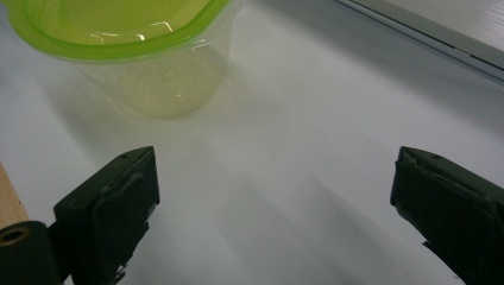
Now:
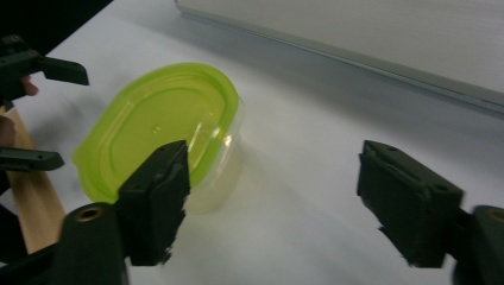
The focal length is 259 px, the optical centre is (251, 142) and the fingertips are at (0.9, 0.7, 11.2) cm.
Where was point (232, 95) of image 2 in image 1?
out of view
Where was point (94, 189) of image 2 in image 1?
[29, 28]
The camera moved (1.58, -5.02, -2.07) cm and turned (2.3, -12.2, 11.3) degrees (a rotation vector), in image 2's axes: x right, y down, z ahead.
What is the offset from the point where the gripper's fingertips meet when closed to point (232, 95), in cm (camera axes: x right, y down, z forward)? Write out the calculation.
In image 1: out of view, so can't triangulate
Depth by eye ≈ 15.6 cm
Right of the camera = (x - centre x) * depth / focal length = (232 - 251) * 15.6 / 259 = -1.1 cm
Down from the camera = (y - centre y) * depth / focal length = (95 - 142) * 15.6 / 259 = -2.8 cm
From the fingertips = (right, down, depth) - fingertips = (-1.1, -2.8, 15.6) - (0.9, 0.7, 11.2) = (-2.0, -3.5, 4.4) cm
Would closing now pinch that exact spot? no
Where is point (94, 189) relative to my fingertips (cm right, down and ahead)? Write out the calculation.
In image 1: (29, 28)
Lens distortion: small
With the camera's turn undone = (29, 28) rotated by (-2.3, 12.2, -11.3) degrees = (99, 89)
Disparity in y = 89 - 189 = -100 px
Pixels from centre = 89 - 142 = -53 px
Depth = (focal length * move down - pixels from centre * move ahead) / disparity = (259 * (-5.02) - (-53) * (-2.07)) / (-100) = (-1300.18 - 109.71) / (-100) = -1409.89 / (-100) = 14.1 cm
Right of the camera = (x - centre x) * depth / focal length = (94 - 251) * 14.1 / 259 = -8.5 cm
Down from the camera = (y - centre y) * depth / focal length = (189 - 142) * 14.1 / 259 = 2.6 cm
From the fingertips = (right, down, depth) - fingertips = (-8.5, 2.6, 14.1) - (0.9, 0.7, 11.2) = (-9.4, 1.9, 2.9) cm
Would closing now pinch that exact spot? no
